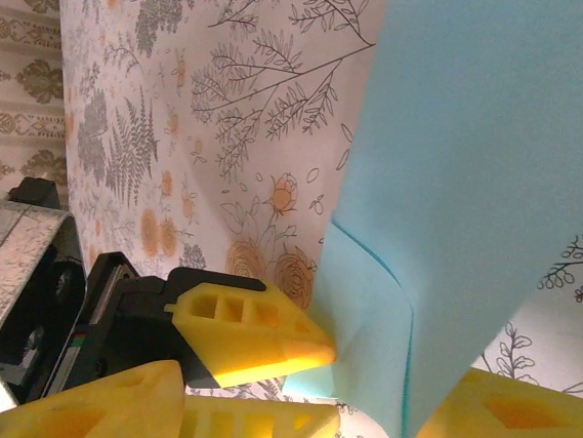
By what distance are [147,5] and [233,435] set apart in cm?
31.1

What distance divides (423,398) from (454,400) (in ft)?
0.04

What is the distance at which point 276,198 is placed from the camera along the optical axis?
0.19 m

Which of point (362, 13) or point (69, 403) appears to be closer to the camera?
point (69, 403)

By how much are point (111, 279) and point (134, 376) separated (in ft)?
0.32

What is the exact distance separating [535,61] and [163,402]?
0.365 ft

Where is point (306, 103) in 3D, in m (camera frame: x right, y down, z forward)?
(0.006, -0.048, 0.168)

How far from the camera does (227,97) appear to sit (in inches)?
8.60

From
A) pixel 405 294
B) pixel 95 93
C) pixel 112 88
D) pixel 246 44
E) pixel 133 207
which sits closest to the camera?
pixel 405 294

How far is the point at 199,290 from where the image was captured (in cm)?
15.6

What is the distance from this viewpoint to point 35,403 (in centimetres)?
7.0

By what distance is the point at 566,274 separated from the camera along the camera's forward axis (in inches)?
3.80

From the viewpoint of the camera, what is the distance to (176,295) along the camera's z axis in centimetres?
15.2

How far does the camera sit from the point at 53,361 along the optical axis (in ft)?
0.46

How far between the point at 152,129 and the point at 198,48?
0.09 meters

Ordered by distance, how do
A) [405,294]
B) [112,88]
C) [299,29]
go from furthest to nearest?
[112,88], [299,29], [405,294]

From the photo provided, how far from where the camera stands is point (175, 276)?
161 mm

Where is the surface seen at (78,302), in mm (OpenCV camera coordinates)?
(-77, 30, 143)

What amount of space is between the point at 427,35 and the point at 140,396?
0.12 metres

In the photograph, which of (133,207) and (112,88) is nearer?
(133,207)

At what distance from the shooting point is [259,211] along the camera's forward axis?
0.20 meters

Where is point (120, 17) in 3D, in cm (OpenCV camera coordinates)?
(-15.5, -18.2, 36.3)

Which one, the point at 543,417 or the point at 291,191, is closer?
the point at 543,417
